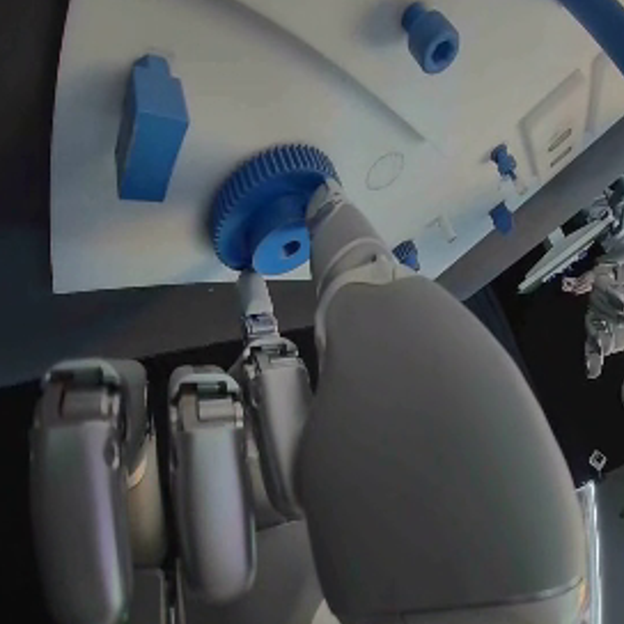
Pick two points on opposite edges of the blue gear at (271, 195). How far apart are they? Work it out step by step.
Physical span ≈ 4.9 cm
Edges: (245, 269), (289, 146)
Apparent span = √((289 - 245)² + (269 - 146)²) = 131 px
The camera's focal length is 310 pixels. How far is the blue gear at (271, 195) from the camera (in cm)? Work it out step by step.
Depth = focal length × physical span / apparent span = 310 × 4.9 / 131 = 11.6 cm
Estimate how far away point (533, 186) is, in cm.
27.4
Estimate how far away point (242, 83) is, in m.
0.079
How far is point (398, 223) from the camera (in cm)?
20.8
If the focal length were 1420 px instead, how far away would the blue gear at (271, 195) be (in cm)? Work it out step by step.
Depth = focal length × physical span / apparent span = 1420 × 4.9 / 131 = 53.1 cm
